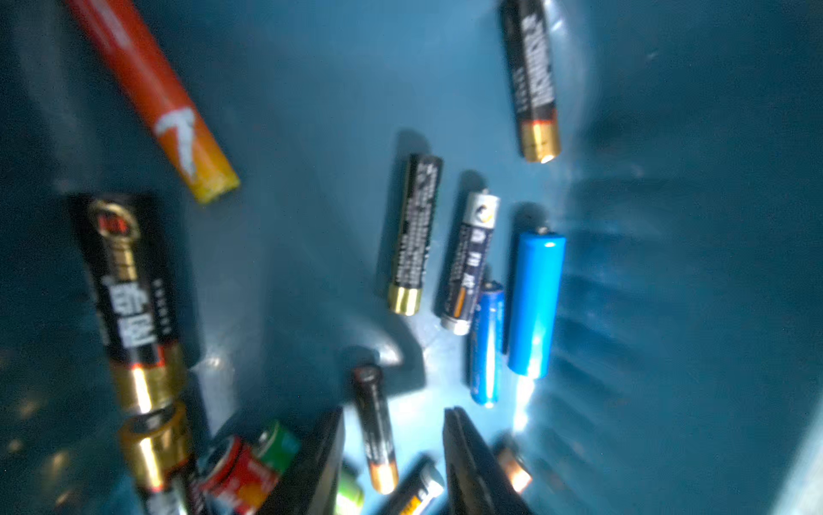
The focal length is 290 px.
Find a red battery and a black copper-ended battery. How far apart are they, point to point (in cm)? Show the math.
Red battery: pixel (238, 480), depth ≈ 7.6 cm
Black copper-ended battery: pixel (115, 224), depth ≈ 6.1 cm
Difference in the image plane ≈ 6.5 cm
Depth difference = 7.6 - 6.1 = 1.5 cm
Straight-line distance = sqrt(difference in the image plane^2 + depth difference^2) = sqrt(6.5^2 + 1.5^2) = 6.7 cm
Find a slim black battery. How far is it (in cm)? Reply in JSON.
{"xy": [527, 31], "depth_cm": 8.0}
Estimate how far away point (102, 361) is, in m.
0.072
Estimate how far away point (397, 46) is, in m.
0.077
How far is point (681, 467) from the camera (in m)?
0.077
